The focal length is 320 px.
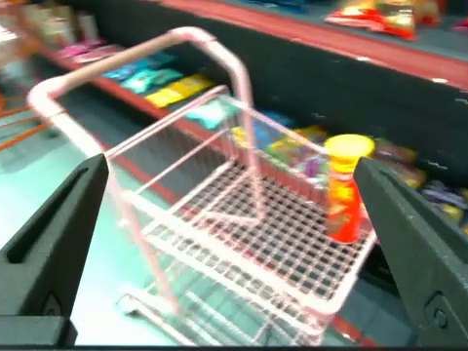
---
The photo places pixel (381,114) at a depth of 957 millimeters.
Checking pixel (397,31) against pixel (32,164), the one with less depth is pixel (397,31).
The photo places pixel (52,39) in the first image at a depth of 1495 millimeters.
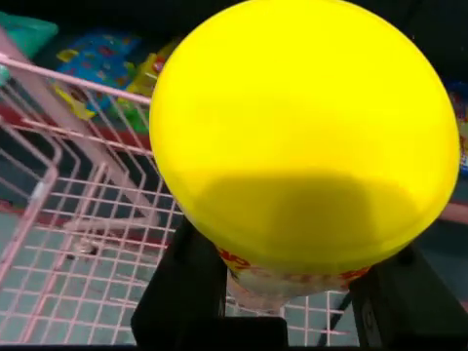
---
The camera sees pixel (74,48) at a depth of 655 millimeters.
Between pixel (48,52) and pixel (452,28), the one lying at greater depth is pixel (48,52).
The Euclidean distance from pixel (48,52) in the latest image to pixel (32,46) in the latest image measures 31 millimeters.
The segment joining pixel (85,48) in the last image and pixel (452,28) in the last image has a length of 715 millimeters.
